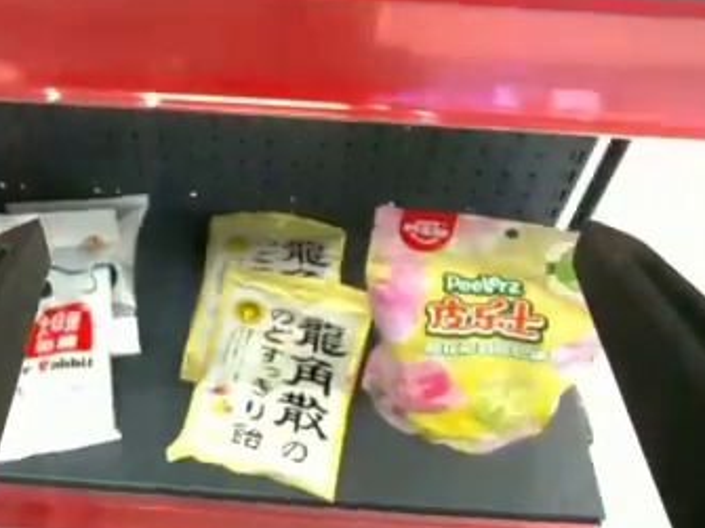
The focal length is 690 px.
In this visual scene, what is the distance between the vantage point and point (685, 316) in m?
0.11

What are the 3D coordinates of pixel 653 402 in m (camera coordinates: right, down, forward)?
(0.043, 0.020, 0.106)

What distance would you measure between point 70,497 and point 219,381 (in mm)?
147

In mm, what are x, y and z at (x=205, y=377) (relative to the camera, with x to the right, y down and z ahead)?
(-120, 94, 561)

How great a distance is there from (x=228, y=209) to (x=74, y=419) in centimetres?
26.5

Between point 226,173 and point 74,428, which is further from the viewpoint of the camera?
point 226,173

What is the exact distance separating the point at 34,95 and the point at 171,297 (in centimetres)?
43.8

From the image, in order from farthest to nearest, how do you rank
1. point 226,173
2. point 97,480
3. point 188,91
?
point 226,173, point 97,480, point 188,91

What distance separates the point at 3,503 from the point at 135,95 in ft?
1.45

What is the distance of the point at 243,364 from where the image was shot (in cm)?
57.0

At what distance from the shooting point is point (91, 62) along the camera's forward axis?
20.2 cm

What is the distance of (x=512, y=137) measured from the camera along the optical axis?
65.7cm

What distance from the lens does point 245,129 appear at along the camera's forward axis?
633 mm

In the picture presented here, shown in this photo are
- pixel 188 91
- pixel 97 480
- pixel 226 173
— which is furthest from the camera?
pixel 226 173

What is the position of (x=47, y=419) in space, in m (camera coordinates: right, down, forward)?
(-0.241, 0.124, 0.524)

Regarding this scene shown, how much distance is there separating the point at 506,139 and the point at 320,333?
24.5 cm

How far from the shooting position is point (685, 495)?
3.89 inches

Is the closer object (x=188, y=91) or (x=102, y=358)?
(x=188, y=91)

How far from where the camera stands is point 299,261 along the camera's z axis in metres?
0.66

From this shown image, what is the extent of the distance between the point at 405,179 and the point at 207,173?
192 mm

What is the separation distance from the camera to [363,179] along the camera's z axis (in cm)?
68.6

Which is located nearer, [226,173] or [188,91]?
[188,91]

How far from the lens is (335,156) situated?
66.4cm
